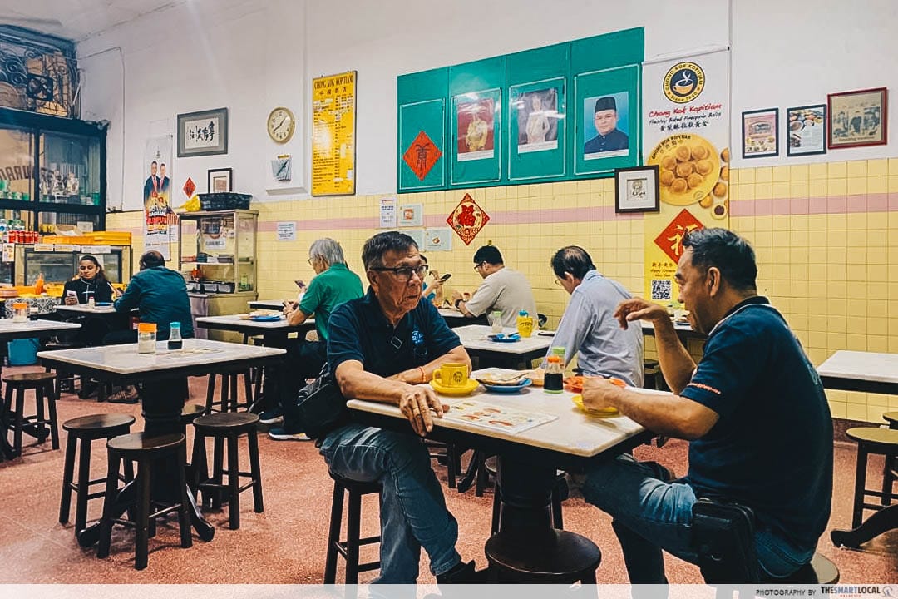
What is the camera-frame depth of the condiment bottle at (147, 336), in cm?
366.0
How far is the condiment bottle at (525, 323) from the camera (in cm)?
474.2
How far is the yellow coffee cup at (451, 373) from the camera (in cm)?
243.2
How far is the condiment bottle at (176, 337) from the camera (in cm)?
372.7
